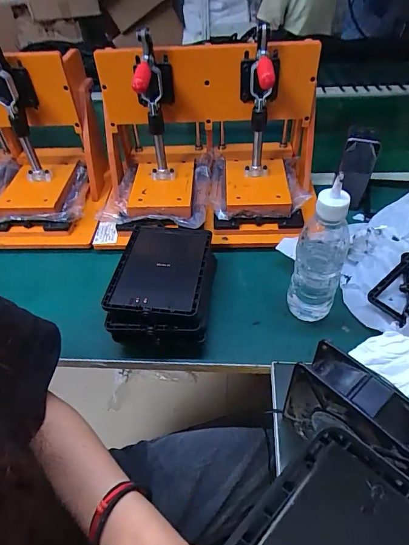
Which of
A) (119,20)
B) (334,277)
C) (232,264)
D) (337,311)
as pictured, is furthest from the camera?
(119,20)

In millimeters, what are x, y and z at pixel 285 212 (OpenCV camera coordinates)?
(129, -96, 591)

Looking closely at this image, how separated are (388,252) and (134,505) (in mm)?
471

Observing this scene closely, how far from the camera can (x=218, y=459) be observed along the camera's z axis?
49.8 centimetres

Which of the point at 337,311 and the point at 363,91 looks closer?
the point at 337,311

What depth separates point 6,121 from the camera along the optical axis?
59.2cm

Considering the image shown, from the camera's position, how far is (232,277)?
22.40 inches

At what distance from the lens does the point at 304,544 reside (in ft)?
0.60

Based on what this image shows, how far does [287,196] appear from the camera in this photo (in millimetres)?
592

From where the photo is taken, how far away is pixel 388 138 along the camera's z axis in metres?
1.17

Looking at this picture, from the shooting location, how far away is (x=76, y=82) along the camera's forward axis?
24.36 inches

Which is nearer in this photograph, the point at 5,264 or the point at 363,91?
the point at 5,264

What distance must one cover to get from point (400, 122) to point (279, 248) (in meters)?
0.85

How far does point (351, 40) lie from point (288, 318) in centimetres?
115.5

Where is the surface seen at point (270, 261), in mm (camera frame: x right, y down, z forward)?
(103, -17, 578)

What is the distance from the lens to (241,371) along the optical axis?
0.47 m

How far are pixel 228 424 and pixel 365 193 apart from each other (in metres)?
0.45

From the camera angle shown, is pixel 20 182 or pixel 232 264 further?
pixel 20 182

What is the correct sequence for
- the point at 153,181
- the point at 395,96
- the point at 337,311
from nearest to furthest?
the point at 337,311, the point at 153,181, the point at 395,96

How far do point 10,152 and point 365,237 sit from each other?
0.67 meters

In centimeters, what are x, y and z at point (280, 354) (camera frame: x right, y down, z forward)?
(9.4, 10.2, 45.9)

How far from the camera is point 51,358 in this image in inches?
14.77

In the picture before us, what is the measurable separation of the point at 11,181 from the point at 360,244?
611 mm
